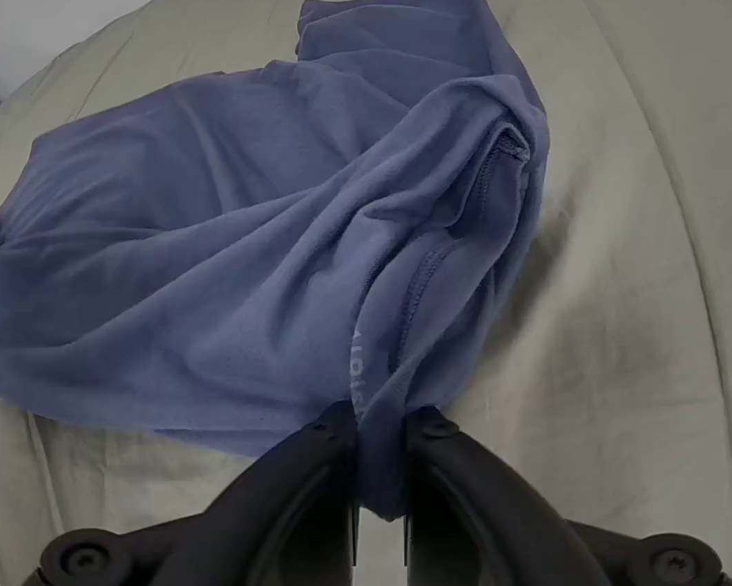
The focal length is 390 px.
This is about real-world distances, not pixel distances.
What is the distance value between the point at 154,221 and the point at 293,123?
118 millimetres

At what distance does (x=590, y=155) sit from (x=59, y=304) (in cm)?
35.5

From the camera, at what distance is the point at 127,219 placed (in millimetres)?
250

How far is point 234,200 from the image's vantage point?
0.228 meters

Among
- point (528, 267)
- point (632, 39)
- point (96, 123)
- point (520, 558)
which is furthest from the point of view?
point (96, 123)

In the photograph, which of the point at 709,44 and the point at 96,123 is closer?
the point at 709,44

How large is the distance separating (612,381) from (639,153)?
0.408 ft

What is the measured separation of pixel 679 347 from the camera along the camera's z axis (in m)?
0.133

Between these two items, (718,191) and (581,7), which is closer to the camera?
(718,191)

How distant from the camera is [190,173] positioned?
252 millimetres

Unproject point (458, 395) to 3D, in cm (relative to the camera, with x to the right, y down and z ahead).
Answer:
(3.7, 4.2, 15.5)

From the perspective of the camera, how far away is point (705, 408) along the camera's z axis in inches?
4.70

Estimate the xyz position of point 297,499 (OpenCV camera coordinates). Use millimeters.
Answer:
(-14, 41, 72)

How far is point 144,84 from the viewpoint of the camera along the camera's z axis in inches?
14.66

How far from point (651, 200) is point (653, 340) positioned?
0.073 metres

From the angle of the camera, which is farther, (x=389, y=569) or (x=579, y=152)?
(x=579, y=152)

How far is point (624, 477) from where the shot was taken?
0.402 ft

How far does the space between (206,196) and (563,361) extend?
0.744ft

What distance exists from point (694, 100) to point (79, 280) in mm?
428

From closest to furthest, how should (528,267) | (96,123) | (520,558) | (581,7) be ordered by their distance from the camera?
(520,558)
(528,267)
(581,7)
(96,123)

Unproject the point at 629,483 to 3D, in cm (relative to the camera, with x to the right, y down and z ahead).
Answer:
(10.1, 7.8, 12.1)

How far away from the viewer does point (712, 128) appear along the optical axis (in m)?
0.158

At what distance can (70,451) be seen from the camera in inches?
7.72
